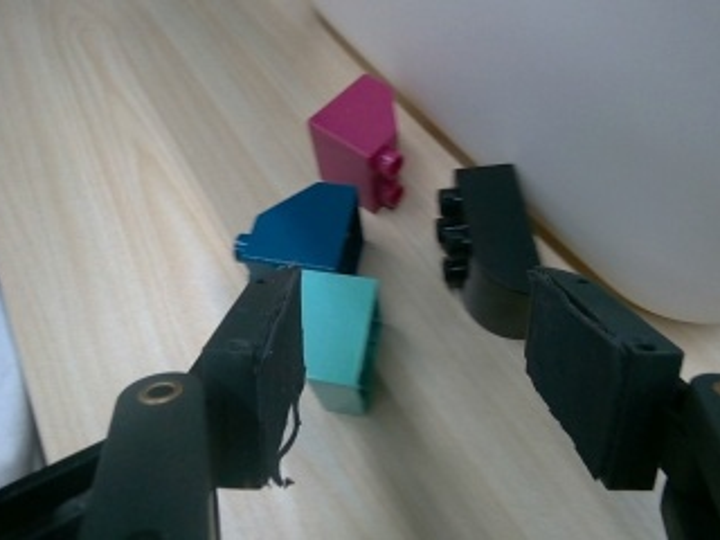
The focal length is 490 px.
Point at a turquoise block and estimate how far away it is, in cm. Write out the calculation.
Location: (338, 298)
Edge pixels: (340, 275), (340, 410)
Span in pixels = 410 - 275 = 135 px
Real span: about 3.9 cm
Distance from the camera = focal length * real span / span in pixels = 490 * 3.9 / 135 = 14.2 cm
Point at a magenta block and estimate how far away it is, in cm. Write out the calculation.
Location: (354, 122)
Edge pixels: (347, 88), (365, 209)
Span in pixels = sqrt((365 - 347)^2 + (209 - 88)^2) = 122 px
Real span: about 4.4 cm
Distance from the camera = focal length * real span / span in pixels = 490 * 4.4 / 122 = 17.7 cm
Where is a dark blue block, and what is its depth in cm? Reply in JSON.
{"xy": [304, 235], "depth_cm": 14.7}
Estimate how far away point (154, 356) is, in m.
0.164
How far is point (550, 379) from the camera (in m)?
0.091
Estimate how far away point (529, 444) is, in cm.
14.3
